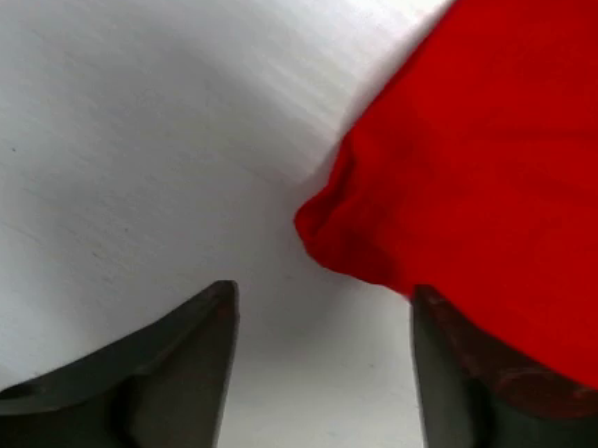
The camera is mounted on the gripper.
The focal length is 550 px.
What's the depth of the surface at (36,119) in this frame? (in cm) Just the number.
15.1

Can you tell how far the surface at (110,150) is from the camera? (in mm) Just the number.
156

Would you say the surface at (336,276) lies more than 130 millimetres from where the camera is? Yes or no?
Yes

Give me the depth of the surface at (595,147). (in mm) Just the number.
159

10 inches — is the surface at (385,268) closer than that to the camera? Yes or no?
Yes

